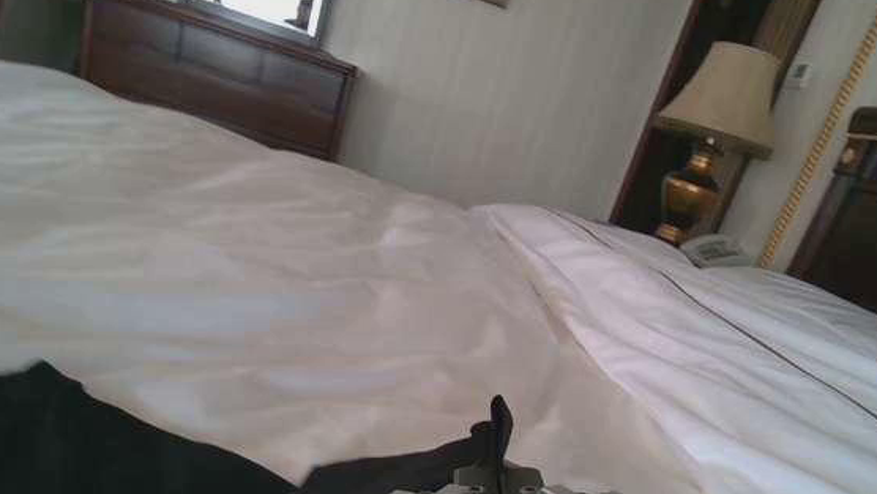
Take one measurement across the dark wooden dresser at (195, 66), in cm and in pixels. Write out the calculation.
Actual size ~ 109.1 cm
Endpoints: (83, 31), (344, 113)
Size in pixels = sqrt((344 - 83)**2 + (113 - 31)**2) = 274 px
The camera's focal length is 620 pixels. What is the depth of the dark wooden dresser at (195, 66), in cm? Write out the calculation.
Depth = focal length * actual size / size in pixels = 620 * 109.1 / 274 = 246.9 cm
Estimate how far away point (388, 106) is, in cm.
315.2
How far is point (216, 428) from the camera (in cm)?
36.1
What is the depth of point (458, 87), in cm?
315.6
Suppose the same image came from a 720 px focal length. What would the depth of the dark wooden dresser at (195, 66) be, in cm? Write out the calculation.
Depth = focal length * actual size / size in pixels = 720 * 109.1 / 274 = 286.7 cm
